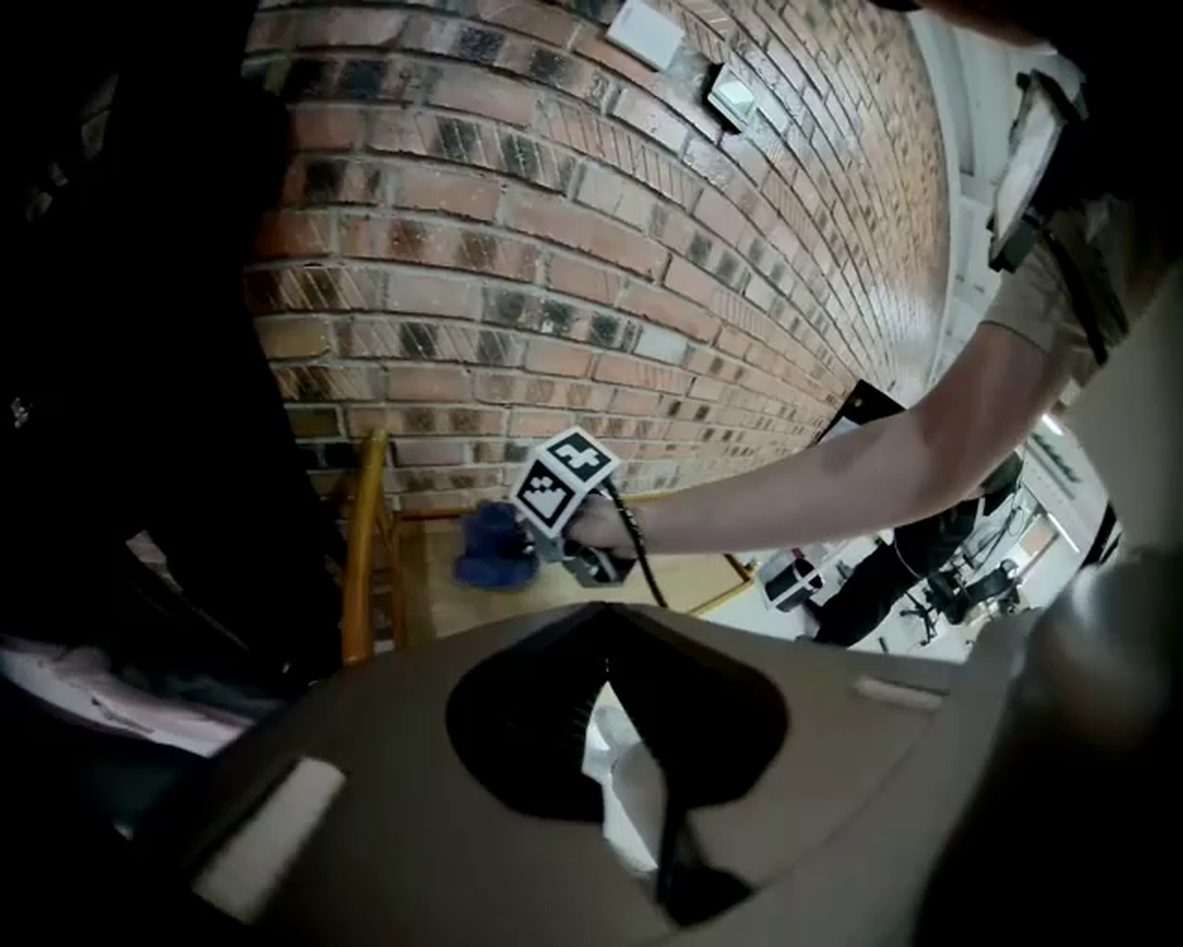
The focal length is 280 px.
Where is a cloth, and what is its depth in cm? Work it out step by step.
Location: (490, 548)
Opposite edges: (496, 502), (496, 589)
Apparent size = 589 − 502 = 87 px
Real size ≈ 11.4 cm
Distance from the camera = focal length × real size / apparent size = 280 × 11.4 / 87 = 36.7 cm
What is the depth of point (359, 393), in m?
0.299
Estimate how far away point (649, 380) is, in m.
0.514
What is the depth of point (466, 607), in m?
0.335
